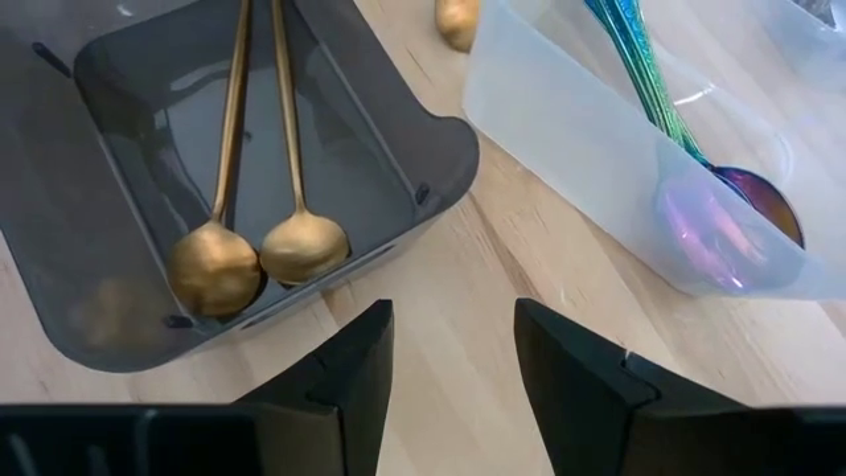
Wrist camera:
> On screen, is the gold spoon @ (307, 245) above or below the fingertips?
Above.
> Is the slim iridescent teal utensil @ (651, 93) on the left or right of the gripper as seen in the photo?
right
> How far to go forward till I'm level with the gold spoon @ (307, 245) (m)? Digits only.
0.077
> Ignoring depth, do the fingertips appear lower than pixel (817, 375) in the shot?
No.
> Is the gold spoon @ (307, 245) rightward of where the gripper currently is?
No.
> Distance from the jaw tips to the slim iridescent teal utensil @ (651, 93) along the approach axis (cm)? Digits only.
14.3
